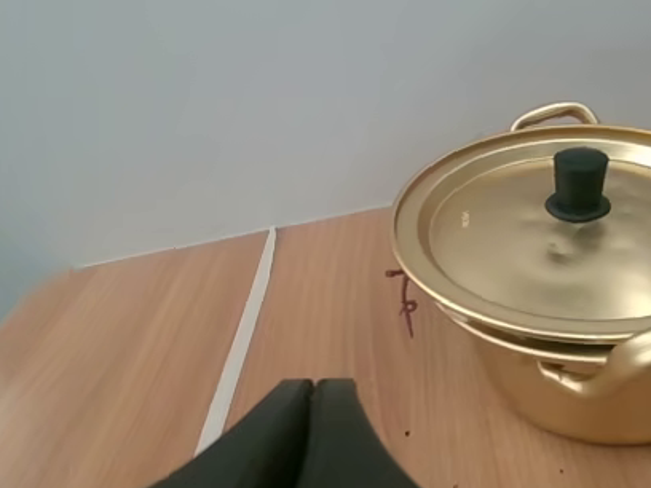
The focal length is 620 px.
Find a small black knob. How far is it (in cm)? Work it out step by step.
Location: (579, 168)
Edges: (578, 147), (578, 222)
Apparent span = 222 - 147 = 75 px
Actual span ≈ 3.2 cm
Distance from the camera = focal length · actual span / apparent span = 620 · 3.2 / 75 = 26.5 cm
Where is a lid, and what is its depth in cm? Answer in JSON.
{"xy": [637, 232], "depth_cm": 25.7}
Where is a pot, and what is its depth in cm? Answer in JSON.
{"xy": [643, 351], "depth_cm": 18.3}
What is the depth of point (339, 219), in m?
0.499
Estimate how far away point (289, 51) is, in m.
0.431
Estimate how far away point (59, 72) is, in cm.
44.2
